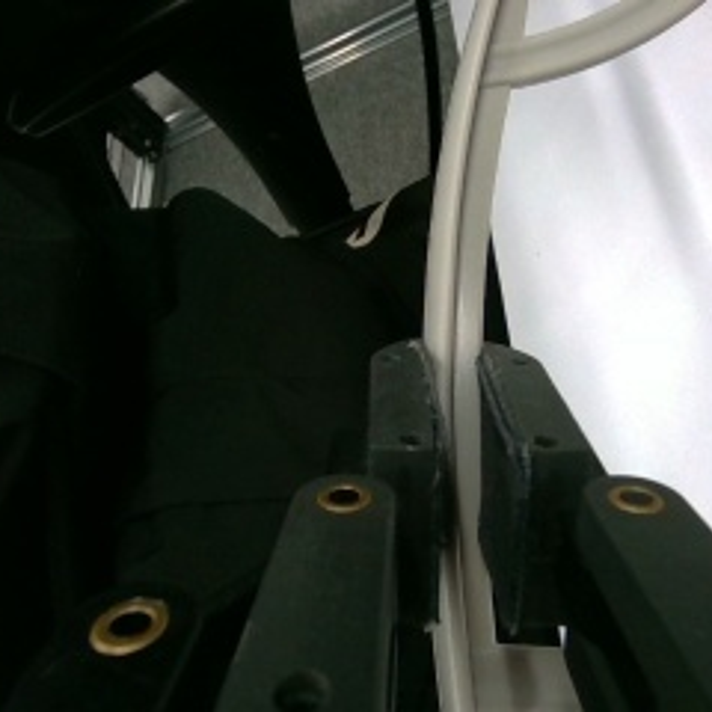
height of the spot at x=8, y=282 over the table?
Relative to the table, the height of the spot at x=8, y=282 is 7.2 centimeters.
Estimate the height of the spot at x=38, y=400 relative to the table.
Measured up from the table, the spot at x=38, y=400 is at 5.5 centimeters.
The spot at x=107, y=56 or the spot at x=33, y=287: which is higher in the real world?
The one that's higher is the spot at x=33, y=287.
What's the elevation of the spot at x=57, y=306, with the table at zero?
Relative to the table, the height of the spot at x=57, y=306 is 5.6 centimeters.
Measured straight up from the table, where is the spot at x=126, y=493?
Relative to the table, the height of the spot at x=126, y=493 is 0.0 centimeters.
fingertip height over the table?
The tool tip's height over the table is 10.3 centimeters.
